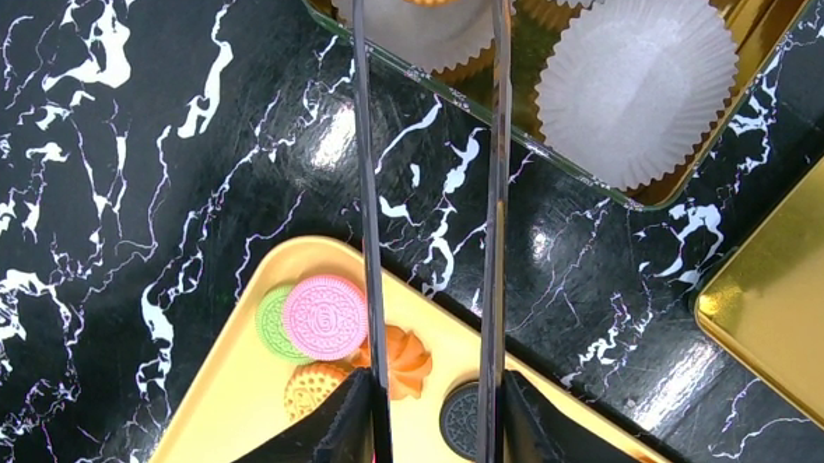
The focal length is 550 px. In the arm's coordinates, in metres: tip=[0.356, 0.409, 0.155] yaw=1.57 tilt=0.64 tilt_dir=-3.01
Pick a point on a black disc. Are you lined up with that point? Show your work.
Black disc: pixel (458, 421)
Spot straight below the gripper: (467, 283)
Gap right in the picture ~ -0.005 m
Gap up in the picture ~ -0.074 m
Picture right, in the arm's axes = (cos(yaw), sin(yaw)) = (cos(1.57), sin(1.57)) = (0.001, 1.000)
Picture up, in the arm's axes = (-sin(yaw), cos(yaw)) = (-1.000, 0.001)
Move = gap right * picture right + gap up * picture up = -0.005 * (0.001, 1.000) + (-0.074) * (-1.000, 0.001) = (0.074, -0.005) m
Target = tip + move = (0.356, 0.409) + (0.074, -0.005) = (0.430, 0.404) m
Distance to move = sqrt(0.074**2 + (-0.005)**2) = 0.074 m
Lined up (within 0.02 m)? 0.074 >= 0.02, so no
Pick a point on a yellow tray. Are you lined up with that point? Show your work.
Yellow tray: pixel (231, 411)
Spot straight below the gripper: (467, 283)
Gap right in the picture ~ -0.137 m
Gap up in the picture ~ -0.077 m
Picture right, in the arm's axes = (cos(yaw), sin(yaw)) = (cos(1.57), sin(1.57)) = (0.001, 1.000)
Picture up, in the arm's axes = (-sin(yaw), cos(yaw)) = (-1.000, 0.001)
Move = gap right * picture right + gap up * picture up = -0.137 * (0.001, 1.000) + (-0.077) * (-1.000, 0.001) = (0.077, -0.137) m
Target = tip + move = (0.356, 0.409) + (0.077, -0.137) = (0.433, 0.272) m
Distance to move = sqrt(0.077**2 + (-0.137)**2) = 0.157 m
Lined up (within 0.02 m)? 0.157 >= 0.02, so no
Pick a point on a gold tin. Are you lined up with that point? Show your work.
Gold tin: pixel (760, 16)
Spot straight below the gripper: (467, 283)
Gap right in the picture ~ 0.118 m
Gap up in the picture ~ 0.115 m
Picture right, in the arm's axes = (cos(yaw), sin(yaw)) = (cos(1.57), sin(1.57)) = (0.001, 1.000)
Picture up, in the arm's axes = (-sin(yaw), cos(yaw)) = (-1.000, 0.001)
Move = gap right * picture right + gap up * picture up = 0.118 * (0.001, 1.000) + 0.115 * (-1.000, 0.001) = (-0.115, 0.118) m
Target = tip + move = (0.356, 0.409) + (-0.115, 0.118) = (0.241, 0.527) m
Distance to move = sqrt((-0.115)**2 + 0.118**2) = 0.165 m
Lined up (within 0.02 m)? 0.165 >= 0.02, so no
